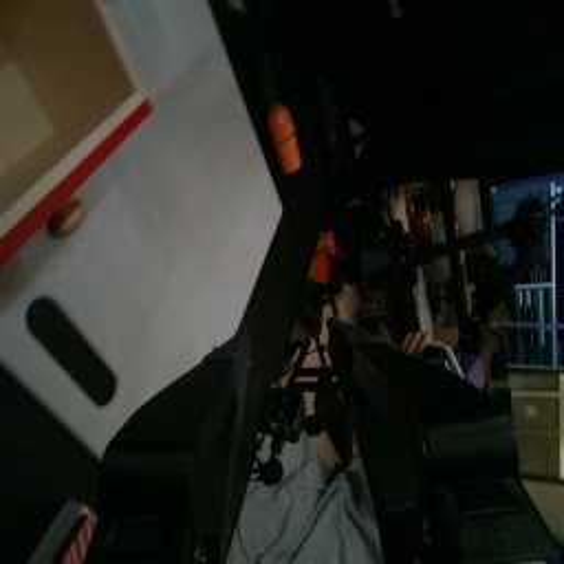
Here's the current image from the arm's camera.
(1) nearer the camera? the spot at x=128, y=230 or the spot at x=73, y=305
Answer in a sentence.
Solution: That's the spot at x=73, y=305.
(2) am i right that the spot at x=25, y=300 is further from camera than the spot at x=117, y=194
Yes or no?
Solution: no
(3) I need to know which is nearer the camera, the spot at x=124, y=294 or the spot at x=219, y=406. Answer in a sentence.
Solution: The spot at x=219, y=406 is nearer.
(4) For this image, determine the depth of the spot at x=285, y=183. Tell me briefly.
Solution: Roughly 555 mm from the viewpoint.
